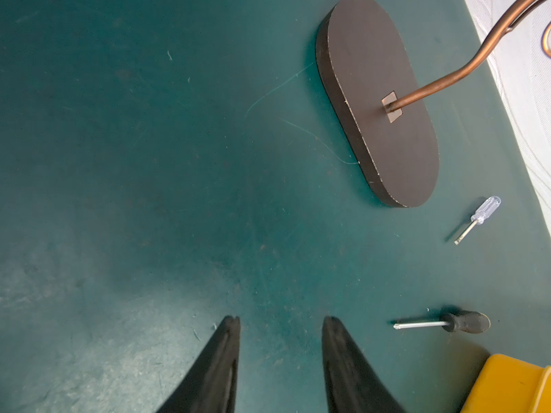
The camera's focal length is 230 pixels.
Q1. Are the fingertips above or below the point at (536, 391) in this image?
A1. above

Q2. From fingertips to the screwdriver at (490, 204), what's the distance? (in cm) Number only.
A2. 42.6

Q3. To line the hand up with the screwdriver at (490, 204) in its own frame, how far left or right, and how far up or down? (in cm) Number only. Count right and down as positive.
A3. 32.8, 8.0

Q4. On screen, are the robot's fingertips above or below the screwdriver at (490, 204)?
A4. below

